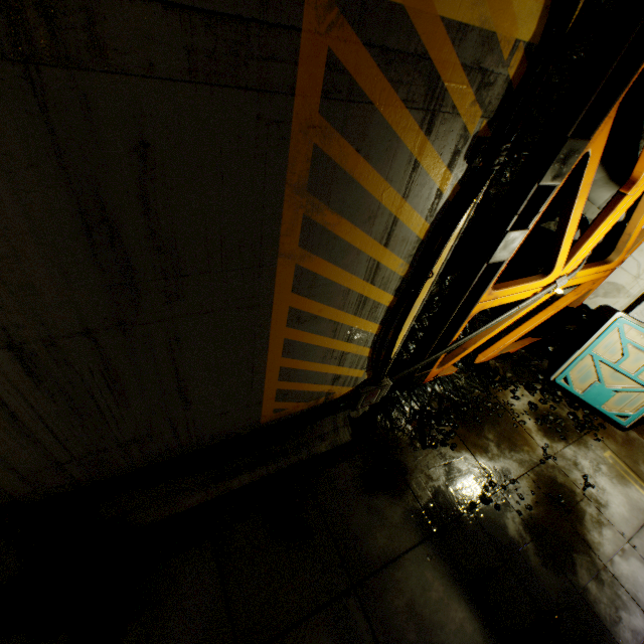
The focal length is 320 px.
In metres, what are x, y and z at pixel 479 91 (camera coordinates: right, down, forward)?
(1.18, -1.73, 2.41)

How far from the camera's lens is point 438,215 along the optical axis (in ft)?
10.4

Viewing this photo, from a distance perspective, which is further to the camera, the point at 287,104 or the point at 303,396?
the point at 303,396

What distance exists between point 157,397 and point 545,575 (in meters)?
5.97

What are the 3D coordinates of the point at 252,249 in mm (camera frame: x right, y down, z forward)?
(-539, -562, 2482)

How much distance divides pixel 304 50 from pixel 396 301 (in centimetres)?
266

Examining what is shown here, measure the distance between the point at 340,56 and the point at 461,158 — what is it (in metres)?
1.46

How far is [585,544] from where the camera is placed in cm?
515

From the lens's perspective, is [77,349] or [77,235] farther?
[77,349]

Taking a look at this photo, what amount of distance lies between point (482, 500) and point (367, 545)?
2.14m

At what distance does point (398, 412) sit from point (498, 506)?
2.12 m

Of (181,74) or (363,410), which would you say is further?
(363,410)

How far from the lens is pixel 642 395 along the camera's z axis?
6.55m

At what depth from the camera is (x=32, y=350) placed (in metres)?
2.26

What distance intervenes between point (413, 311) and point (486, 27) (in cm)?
282

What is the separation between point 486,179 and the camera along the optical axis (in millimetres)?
2988

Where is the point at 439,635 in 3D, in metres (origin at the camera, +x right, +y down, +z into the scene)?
(1.47, 3.94, 4.05)

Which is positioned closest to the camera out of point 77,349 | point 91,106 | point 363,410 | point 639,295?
point 91,106

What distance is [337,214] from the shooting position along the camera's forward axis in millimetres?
2621

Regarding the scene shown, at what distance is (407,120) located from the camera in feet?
7.58

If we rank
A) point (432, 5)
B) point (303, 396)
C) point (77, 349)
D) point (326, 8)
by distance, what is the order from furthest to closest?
1. point (303, 396)
2. point (77, 349)
3. point (432, 5)
4. point (326, 8)

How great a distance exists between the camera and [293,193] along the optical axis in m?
2.31

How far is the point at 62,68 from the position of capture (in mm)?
1405
